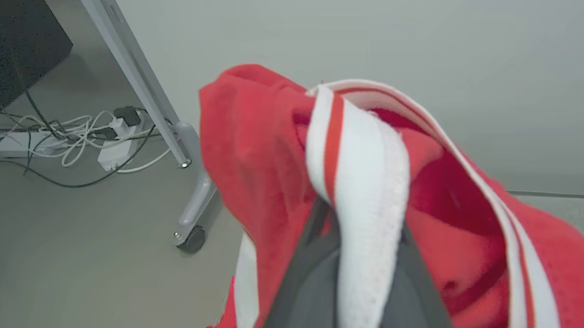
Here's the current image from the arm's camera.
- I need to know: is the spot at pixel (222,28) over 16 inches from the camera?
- Yes
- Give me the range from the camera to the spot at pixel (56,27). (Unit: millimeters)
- I'd estimate 2021 millimeters.
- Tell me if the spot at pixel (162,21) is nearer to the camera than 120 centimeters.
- Yes
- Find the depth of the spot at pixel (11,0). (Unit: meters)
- Looks like 1.763 meters.
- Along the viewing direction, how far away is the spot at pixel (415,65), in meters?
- I'd say 0.615 meters.
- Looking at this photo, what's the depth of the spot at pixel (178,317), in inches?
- 33.6 inches or so.
